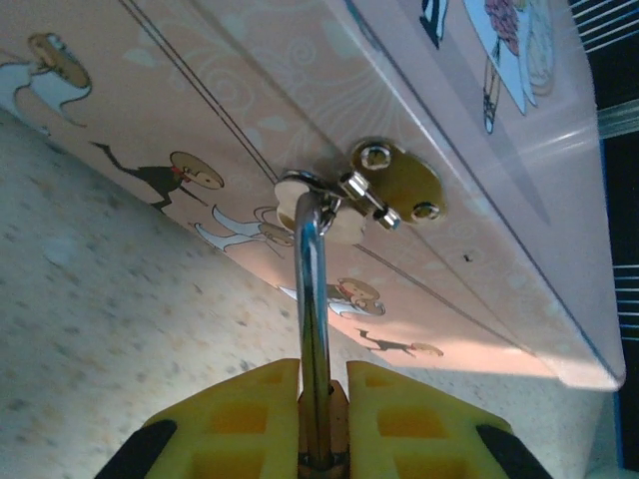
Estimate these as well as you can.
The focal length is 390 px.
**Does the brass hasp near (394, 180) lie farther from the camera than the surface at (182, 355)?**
no

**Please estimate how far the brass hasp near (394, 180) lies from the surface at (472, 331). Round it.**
about 7 centimetres

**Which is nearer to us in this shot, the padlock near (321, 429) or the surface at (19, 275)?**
the padlock near (321, 429)

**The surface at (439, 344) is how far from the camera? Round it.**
about 13 centimetres

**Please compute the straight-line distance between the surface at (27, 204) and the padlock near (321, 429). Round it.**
about 10 centimetres

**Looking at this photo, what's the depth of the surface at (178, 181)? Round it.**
about 9 centimetres

